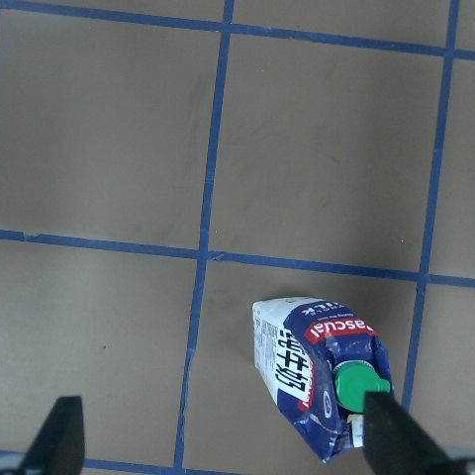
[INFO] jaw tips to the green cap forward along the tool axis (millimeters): 143
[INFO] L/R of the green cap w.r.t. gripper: right
